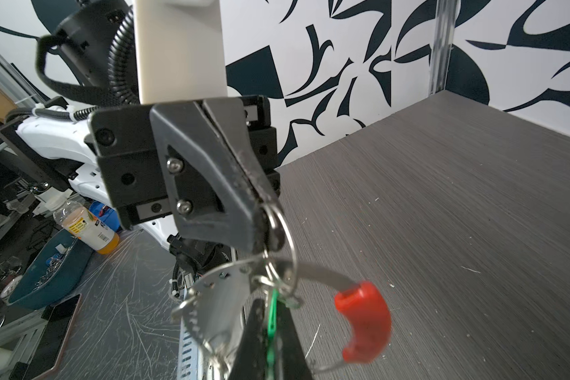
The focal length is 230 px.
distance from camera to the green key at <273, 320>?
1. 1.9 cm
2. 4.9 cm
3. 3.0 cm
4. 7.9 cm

4

